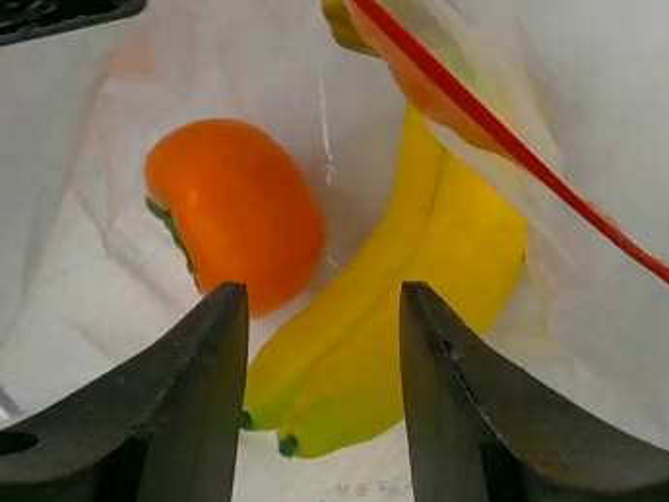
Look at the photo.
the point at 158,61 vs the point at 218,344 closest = The point at 218,344
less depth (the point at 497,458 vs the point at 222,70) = The point at 497,458
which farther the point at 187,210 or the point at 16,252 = The point at 16,252
